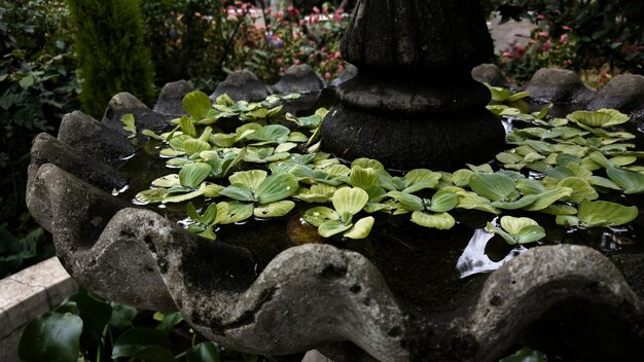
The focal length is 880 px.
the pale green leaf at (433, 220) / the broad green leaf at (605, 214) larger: broad green leaf
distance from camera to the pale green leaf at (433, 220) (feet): 4
